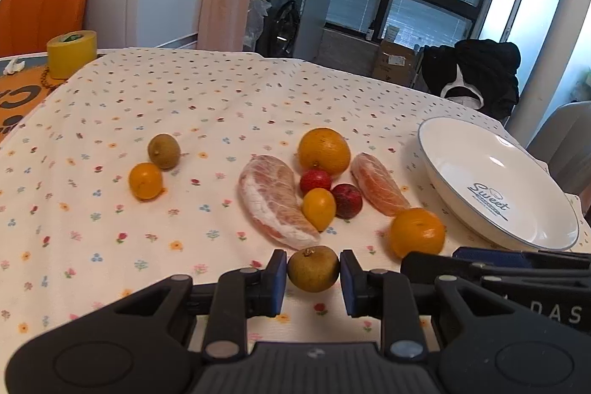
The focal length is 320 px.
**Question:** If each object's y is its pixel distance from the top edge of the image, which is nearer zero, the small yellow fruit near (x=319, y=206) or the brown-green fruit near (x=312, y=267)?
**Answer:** The small yellow fruit.

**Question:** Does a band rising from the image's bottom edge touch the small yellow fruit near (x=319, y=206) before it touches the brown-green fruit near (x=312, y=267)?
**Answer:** No.

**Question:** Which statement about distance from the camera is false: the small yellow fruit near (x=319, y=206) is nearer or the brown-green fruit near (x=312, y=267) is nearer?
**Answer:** The small yellow fruit is nearer.

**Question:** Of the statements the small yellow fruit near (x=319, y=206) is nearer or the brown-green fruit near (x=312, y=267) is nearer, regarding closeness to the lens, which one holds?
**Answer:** The brown-green fruit is nearer.

